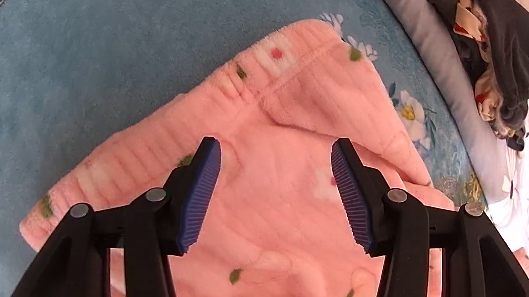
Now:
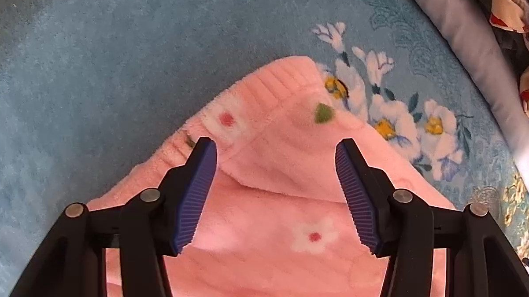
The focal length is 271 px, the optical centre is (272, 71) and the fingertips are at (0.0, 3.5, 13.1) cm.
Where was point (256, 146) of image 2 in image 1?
[302, 78]
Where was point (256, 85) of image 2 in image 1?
[301, 29]
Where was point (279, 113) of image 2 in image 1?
[322, 50]
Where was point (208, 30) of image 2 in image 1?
out of view
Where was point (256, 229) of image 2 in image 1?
[287, 170]
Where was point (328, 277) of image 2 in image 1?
[344, 229]
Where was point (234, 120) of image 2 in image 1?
[284, 54]
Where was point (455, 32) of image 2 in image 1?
[424, 39]
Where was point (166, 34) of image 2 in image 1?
out of view
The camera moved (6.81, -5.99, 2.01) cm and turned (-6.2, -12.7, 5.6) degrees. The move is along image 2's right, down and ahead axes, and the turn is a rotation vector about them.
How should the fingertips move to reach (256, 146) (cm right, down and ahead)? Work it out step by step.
In image 1: (302, 78)
Lens distortion: small
Without the rotation = (302, 78) rotated by (6.2, 12.7, -5.6) degrees = (365, 42)
Disparity in x = 365 - 256 = 109 px
Pixels from centre = 365 - 272 = 93 px
Depth = (focal length × move right - pixels from centre × move ahead) / disparity = (271 × 6.81 - 93 × 2.01) / 109 = (1845.51 - 186.93) / 109 = 1658.58 / 109 = 15.2 cm
Right of the camera ≈ -0.9 cm
Down from the camera ≈ 4.4 cm
Offset = (right, down, depth) - fingertips = (-0.9, 4.4, 15.2) - (0.0, 3.5, 13.1) = (-0.9, 0.9, 2.1) cm
If I closed now, would that point be between the fingertips? no
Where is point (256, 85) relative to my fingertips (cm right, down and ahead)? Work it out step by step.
In image 1: (301, 29)
Lens distortion: small
Without the rotation = (301, 29) rotated by (6.2, 12.7, -5.6) degrees = (360, -11)
Disparity in x = 360 - 256 = 104 px
Pixels from centre = 360 - 272 = 88 px
Depth = (focal length × move right - pixels from centre × move ahead) / disparity = (271 × 6.81 - 88 × 2.01) / 104 = (1845.51 - 176.88) / 104 = 1668.63 / 104 = 16.0 cm
Right of the camera = (x - centre x) × depth / focal length = (256 - 272) × 16.0 / 271 = -0.9 cm
Down from the camera = (y - centre y) × depth / focal length = (85 - 71) × 16.0 / 271 = 0.8 cm
Offset = (right, down, depth) - fingertips = (-0.9, 0.8, 16.0) - (0.0, 3.5, 13.1) = (-0.9, -2.7, 2.9) cm
If I closed now, would that point be between the fingertips? no
